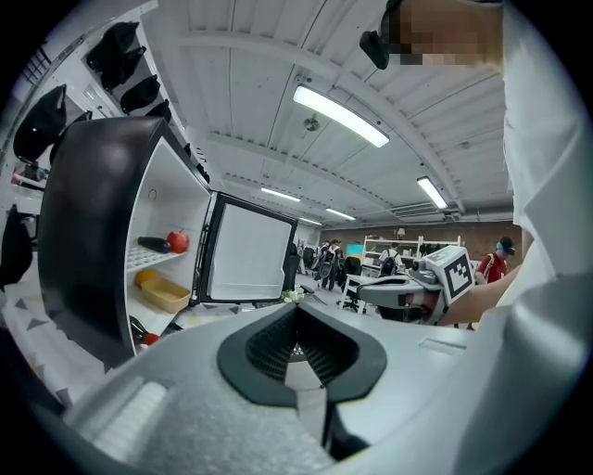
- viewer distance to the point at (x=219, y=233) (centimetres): 51.4
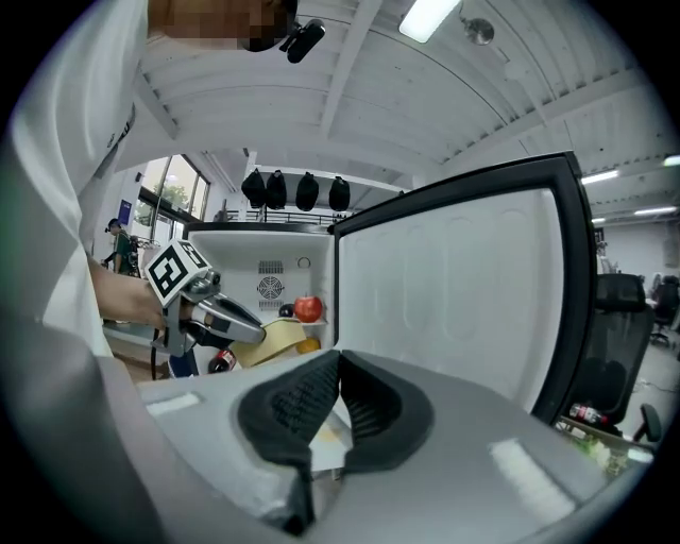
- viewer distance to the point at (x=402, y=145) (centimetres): 188.9
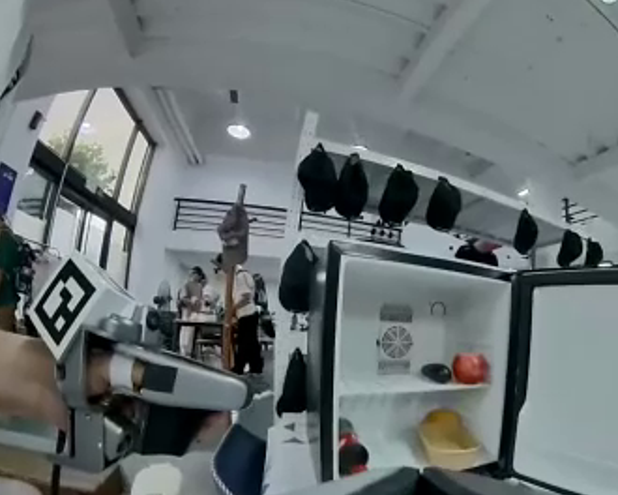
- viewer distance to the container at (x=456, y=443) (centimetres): 49.3
